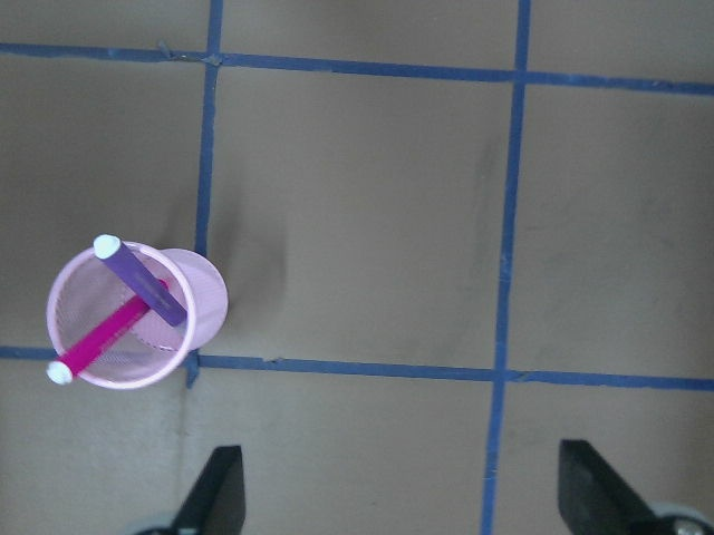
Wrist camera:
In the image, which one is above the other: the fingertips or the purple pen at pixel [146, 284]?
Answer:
The purple pen at pixel [146, 284]
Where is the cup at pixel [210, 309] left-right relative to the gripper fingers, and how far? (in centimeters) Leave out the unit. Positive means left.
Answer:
11.6
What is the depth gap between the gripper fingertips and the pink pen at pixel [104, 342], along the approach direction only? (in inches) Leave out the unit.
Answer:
6.2
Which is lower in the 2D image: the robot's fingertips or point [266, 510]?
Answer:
Point [266, 510]
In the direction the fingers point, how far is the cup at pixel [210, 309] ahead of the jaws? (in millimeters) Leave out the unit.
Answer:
196
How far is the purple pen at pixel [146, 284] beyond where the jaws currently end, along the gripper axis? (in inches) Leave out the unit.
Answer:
6.5
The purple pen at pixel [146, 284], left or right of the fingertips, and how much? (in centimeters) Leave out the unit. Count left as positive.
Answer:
14.5
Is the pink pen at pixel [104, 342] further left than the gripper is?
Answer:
Yes
